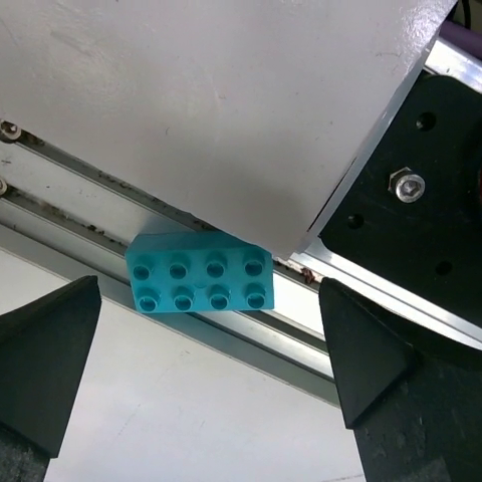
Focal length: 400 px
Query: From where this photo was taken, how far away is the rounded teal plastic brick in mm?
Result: 170
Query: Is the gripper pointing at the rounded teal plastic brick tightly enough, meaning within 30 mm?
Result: yep
